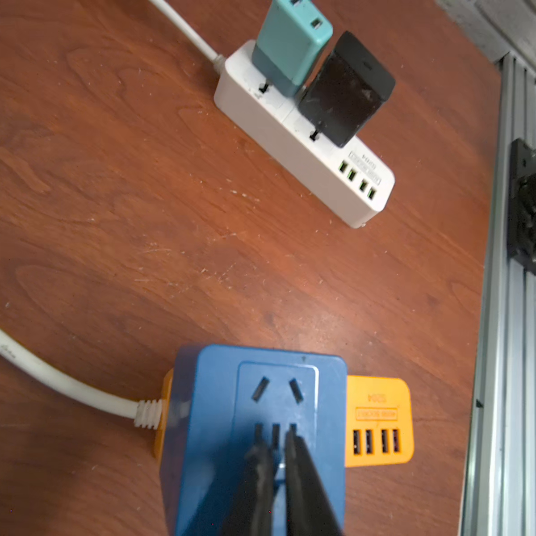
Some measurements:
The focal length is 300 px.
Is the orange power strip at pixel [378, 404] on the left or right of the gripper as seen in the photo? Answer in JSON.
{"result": "right"}
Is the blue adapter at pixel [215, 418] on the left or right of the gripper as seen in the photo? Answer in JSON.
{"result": "left"}
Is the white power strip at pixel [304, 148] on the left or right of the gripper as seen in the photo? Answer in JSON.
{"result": "right"}
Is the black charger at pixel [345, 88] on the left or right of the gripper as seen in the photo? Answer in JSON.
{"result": "right"}
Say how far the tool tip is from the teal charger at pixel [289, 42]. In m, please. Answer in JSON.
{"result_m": 0.217}
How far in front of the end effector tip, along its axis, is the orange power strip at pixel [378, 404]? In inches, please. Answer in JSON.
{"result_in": 2.8}
